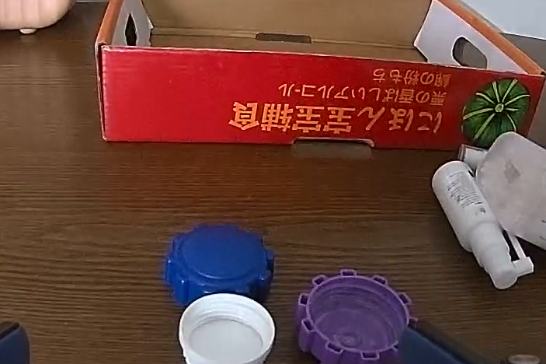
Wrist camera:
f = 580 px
Question: Toward the white cap at (224,330): does the red cardboard box at (199,57) go closer to the camera or farther from the camera?
[1] closer
[2] farther
Answer: 1

Question: Moving the blue cap at (211,257) toward the purple cap at (354,320): is that a move to the left or to the right in this view?
[1] right
[2] left
Answer: 1

Question: With the purple cap at (354,320) as the reference, is the red cardboard box at (199,57) to its left or right in the image?
[1] right
[2] left
Answer: 2

Question: Toward the purple cap at (354,320), how far does the white cap at (224,330) need to go in each camera direction: left/right, up/down, forward/back?
[1] left: 2 inches / up: 0 inches / forward: 0 inches
[2] right: 2 inches / up: 0 inches / forward: 0 inches
Answer: 2

